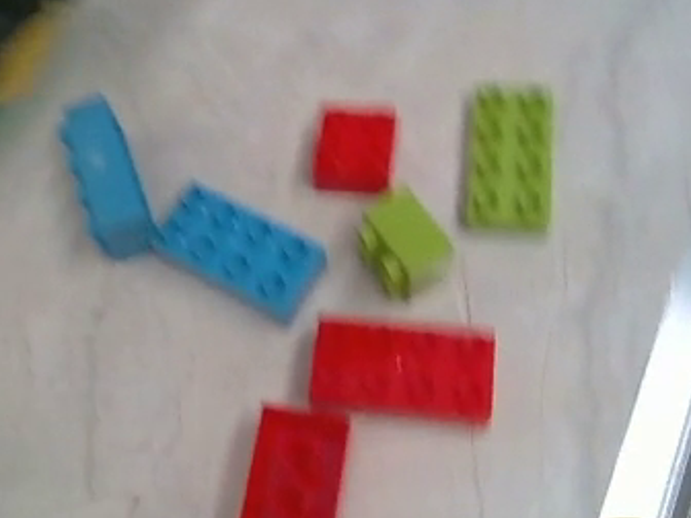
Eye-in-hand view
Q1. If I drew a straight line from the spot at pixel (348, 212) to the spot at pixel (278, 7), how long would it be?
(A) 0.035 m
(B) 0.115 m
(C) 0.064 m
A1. B

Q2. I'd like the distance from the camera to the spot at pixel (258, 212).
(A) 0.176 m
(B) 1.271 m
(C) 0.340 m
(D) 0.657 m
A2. C

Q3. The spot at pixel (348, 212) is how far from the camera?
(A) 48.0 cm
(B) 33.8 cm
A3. B

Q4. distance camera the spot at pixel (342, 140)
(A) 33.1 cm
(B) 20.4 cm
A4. A

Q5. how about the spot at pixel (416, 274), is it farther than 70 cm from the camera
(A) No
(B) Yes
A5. A

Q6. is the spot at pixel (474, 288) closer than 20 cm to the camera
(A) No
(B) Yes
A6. A

